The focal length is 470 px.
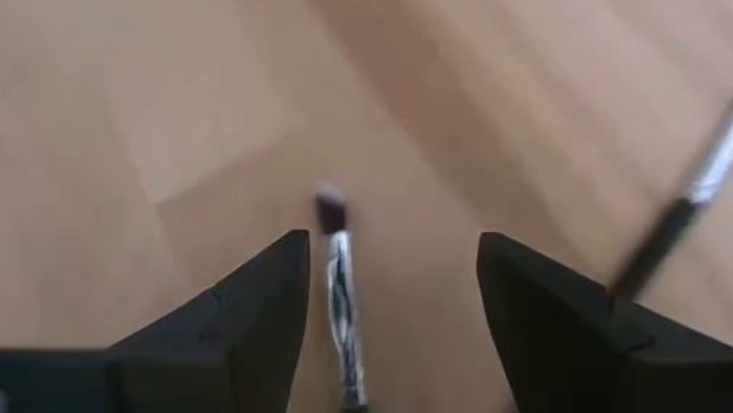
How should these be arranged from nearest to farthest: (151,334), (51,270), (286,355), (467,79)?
(151,334) → (286,355) → (51,270) → (467,79)

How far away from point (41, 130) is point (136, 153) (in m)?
0.03

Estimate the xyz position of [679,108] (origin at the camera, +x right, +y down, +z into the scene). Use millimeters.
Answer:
(93, -29, 140)

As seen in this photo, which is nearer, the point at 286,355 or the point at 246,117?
the point at 286,355

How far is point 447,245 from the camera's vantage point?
4.90 inches

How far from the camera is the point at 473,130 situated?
133 mm

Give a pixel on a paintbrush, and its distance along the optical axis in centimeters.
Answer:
[342,301], 11.9 centimeters

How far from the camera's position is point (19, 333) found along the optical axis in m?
0.11

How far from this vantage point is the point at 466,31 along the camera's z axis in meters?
0.14

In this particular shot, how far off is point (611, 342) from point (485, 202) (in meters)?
0.07

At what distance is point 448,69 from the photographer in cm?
13.7

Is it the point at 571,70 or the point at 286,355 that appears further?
the point at 571,70

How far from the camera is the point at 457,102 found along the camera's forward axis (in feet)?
0.44

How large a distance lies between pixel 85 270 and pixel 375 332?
0.07m

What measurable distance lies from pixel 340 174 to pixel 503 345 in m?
0.06

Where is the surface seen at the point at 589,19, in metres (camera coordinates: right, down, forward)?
(0.069, -0.058, 0.145)

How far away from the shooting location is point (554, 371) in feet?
0.25

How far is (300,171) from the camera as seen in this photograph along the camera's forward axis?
0.414 ft
